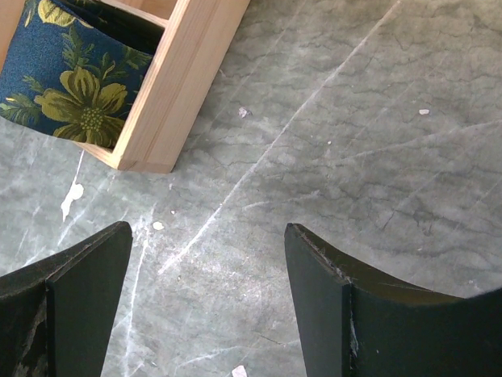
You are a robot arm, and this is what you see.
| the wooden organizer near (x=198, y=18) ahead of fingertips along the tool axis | 10 cm |
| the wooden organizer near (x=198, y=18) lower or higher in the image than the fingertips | higher |
